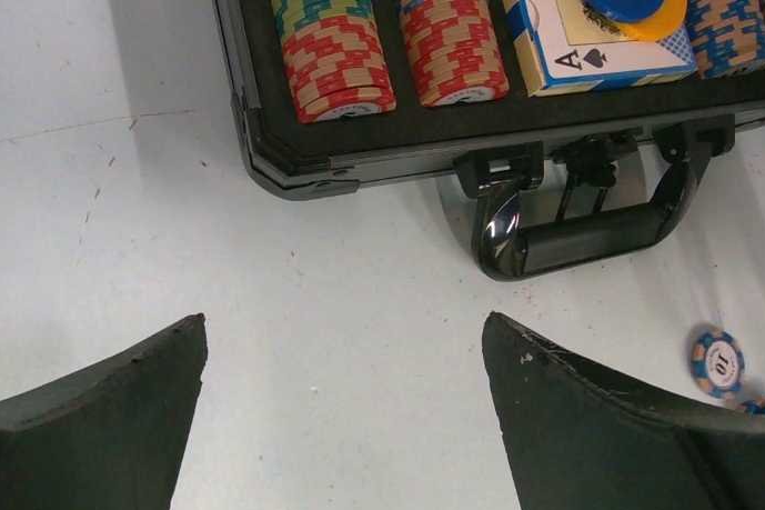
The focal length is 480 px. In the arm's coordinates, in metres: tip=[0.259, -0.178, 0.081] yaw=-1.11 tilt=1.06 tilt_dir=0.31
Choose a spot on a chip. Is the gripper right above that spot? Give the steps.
Chip: pixel (718, 369)
Spot straight below the gripper: (301, 334)
Offset right in the image: about 0.253 m
Offset up in the image: about -0.019 m
Image right, in the arm's axes = (cos(yaw), sin(yaw)) = (cos(-1.11), sin(-1.11)) = (0.445, -0.896)
Image up, in the arm's axes = (-sin(yaw), cos(yaw)) = (0.896, 0.445)
Move = offset right * image right + offset up * image up = 0.253 * (0.445, -0.896) + (-0.019) * (0.896, 0.445) = (0.096, -0.235) m
Target = tip + move = (0.259, -0.178) + (0.096, -0.235) = (0.355, -0.413) m
Length of the move = sqrt(0.096^2 + (-0.235)^2) = 0.254 m
Lined up (within 0.02 m)? 0.254 >= 0.02, so no
